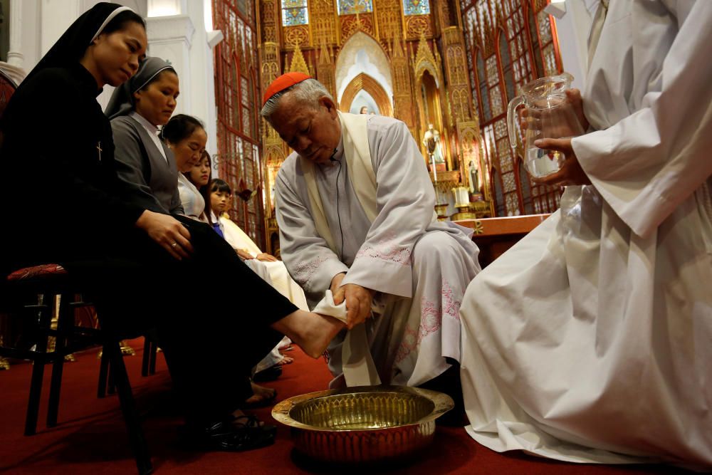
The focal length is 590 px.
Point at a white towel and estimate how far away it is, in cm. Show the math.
Location: (352, 346)
Opposite edges: (326, 291), (370, 385)
Size in the image = sqrt((370 - 326)**2 + (385 - 291)**2) = 104 px
True size ~ 29.0 cm
Depth = focal length * true size / size in the image = 590 * 29.0 / 104 = 164.5 cm
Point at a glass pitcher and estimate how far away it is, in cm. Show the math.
Location: (544, 121)
Opposite edges: (537, 177), (550, 76)
Size in the image = sqrt((550 - 537)**2 + (177 - 76)**2) = 102 px
True size ~ 22.3 cm
Depth = focal length * true size / size in the image = 590 * 22.3 / 102 = 129.0 cm
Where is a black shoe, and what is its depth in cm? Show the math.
Location: (231, 435)
Opposite edges: (182, 437), (276, 432)
Size in the image = sqrt((276 - 182)**2 + (437 - 432)**2) = 94 px
True size ~ 22.8 cm
Depth = focal length * true size / size in the image = 590 * 22.8 / 94 = 143.1 cm
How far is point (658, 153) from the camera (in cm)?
107.2
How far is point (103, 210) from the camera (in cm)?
135.0
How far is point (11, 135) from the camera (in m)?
1.37
